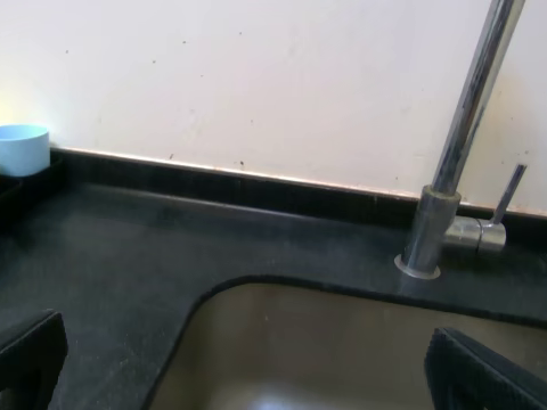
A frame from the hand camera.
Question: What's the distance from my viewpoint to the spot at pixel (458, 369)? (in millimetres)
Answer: About 87 mm

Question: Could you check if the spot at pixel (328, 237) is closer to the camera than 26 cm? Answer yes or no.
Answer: No

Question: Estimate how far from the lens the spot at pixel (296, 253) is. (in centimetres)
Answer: About 42.6 cm

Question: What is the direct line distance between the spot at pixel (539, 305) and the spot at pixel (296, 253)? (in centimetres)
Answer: About 24.6 cm

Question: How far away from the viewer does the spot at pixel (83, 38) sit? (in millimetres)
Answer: About 452 mm

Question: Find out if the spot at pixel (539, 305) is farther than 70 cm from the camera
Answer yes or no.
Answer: No

